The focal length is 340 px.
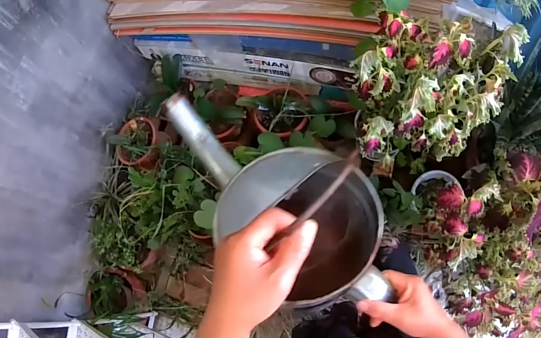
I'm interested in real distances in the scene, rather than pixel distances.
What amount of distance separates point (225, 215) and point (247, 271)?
18.1 cm

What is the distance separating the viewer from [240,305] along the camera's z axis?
0.264 meters

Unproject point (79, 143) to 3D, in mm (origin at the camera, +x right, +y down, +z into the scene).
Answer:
(-793, -99, 1224)

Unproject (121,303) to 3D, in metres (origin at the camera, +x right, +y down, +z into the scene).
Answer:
(-0.672, 0.594, 1.299)

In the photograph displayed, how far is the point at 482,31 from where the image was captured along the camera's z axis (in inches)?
47.35

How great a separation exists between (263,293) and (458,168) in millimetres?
1345

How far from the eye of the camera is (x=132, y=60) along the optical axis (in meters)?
1.414

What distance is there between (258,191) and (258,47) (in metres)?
0.887

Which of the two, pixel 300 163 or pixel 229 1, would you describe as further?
pixel 229 1

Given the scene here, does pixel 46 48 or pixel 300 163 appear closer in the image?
pixel 300 163

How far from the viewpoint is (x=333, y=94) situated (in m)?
1.337

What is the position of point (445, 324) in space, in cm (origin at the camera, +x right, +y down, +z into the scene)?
(21.4, 19.8, 34.5)

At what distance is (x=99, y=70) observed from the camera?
48.95 inches

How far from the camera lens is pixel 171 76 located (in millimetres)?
1297

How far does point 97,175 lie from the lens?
136.0cm

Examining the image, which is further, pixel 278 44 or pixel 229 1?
pixel 278 44

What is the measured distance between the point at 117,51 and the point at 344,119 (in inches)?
40.14

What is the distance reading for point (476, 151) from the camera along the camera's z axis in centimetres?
118.2

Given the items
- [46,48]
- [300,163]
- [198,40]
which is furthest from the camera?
[198,40]

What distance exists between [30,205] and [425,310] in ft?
4.111

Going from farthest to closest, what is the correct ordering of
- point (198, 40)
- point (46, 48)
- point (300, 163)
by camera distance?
1. point (198, 40)
2. point (46, 48)
3. point (300, 163)

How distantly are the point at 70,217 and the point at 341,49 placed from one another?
1.286 m

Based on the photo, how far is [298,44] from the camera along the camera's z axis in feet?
3.715
